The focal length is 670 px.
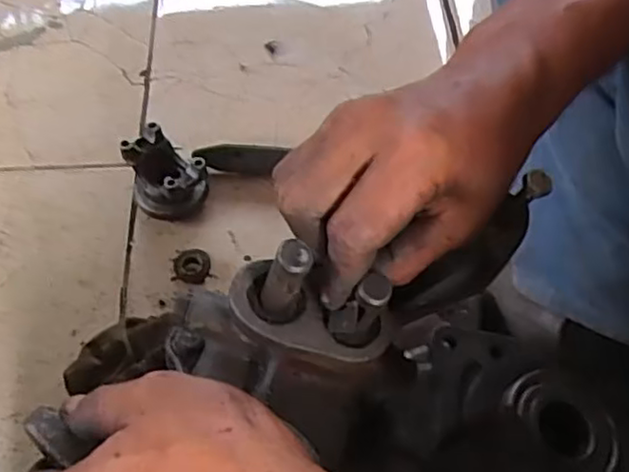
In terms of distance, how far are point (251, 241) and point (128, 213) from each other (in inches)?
5.63

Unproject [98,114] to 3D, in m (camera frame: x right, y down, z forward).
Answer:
(-0.260, -0.146, 0.812)

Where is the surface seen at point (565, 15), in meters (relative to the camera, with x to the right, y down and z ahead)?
(0.114, -0.100, 0.307)

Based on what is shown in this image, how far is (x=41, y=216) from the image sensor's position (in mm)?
732

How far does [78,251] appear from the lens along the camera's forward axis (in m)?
0.707

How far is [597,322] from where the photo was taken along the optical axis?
0.545 metres

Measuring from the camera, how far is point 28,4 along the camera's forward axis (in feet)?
2.991

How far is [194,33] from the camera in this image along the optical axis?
2.830ft

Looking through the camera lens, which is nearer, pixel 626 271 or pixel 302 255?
pixel 302 255

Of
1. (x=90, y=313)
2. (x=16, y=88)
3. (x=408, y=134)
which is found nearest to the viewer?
(x=408, y=134)

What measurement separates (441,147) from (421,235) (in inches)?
1.88

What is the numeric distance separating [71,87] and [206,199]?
261 millimetres

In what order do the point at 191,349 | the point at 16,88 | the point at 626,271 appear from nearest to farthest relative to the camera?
1. the point at 191,349
2. the point at 626,271
3. the point at 16,88

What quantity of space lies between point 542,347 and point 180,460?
45.2 centimetres

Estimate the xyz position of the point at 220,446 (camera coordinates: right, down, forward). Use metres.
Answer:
(-0.032, 0.071, 0.226)

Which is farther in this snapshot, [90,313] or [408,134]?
[90,313]

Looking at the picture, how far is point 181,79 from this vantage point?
0.831 metres

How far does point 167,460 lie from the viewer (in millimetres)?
228

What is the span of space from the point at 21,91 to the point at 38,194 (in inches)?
6.49

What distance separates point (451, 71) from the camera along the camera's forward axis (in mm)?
302

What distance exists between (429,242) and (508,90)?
0.074m

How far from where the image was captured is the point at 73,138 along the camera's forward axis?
79.0 centimetres

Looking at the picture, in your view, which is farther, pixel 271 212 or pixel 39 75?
pixel 39 75
